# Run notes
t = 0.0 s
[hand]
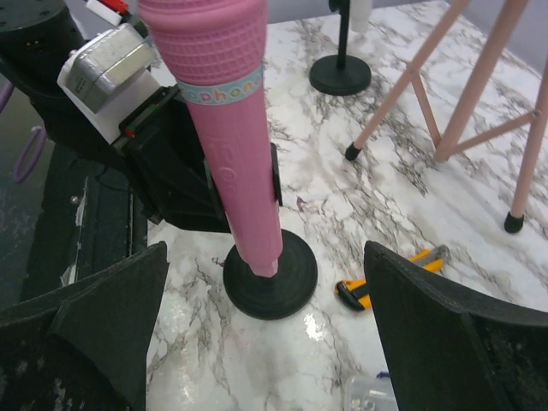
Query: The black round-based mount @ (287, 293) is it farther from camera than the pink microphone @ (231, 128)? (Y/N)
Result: Y.
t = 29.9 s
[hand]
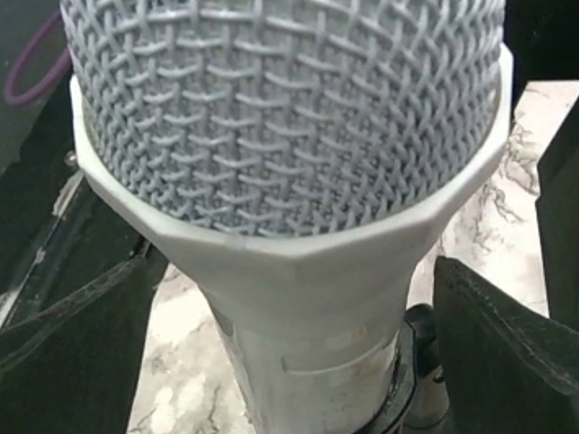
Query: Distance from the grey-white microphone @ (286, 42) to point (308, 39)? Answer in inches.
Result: 0.1in.
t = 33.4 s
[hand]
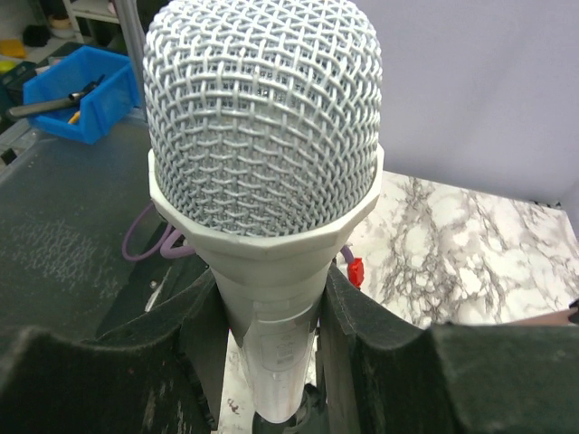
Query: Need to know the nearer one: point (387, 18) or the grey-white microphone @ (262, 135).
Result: The grey-white microphone @ (262, 135).
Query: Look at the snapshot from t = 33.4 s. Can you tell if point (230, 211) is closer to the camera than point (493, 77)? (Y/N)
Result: Y.
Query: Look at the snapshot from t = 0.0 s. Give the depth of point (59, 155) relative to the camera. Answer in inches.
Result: 21.2in.
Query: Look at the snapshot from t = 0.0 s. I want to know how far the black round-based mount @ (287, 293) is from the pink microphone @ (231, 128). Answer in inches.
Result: 10.4in.
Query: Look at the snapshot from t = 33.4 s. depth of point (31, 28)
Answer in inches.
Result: 88.2in.
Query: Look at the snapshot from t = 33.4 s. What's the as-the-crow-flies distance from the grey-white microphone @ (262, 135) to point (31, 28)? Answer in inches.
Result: 118.1in.
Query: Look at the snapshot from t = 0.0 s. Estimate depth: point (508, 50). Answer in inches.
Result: 26.1in.
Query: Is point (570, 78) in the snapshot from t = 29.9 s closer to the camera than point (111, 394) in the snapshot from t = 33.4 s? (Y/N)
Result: N.
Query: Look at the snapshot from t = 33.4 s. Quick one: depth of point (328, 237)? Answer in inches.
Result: 2.8in.
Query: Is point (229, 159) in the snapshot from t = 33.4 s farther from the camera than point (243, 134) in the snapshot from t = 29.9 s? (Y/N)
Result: N.
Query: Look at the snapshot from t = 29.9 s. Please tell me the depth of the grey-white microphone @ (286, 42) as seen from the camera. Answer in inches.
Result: 3.0in.
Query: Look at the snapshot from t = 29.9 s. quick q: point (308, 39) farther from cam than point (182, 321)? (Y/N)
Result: N.
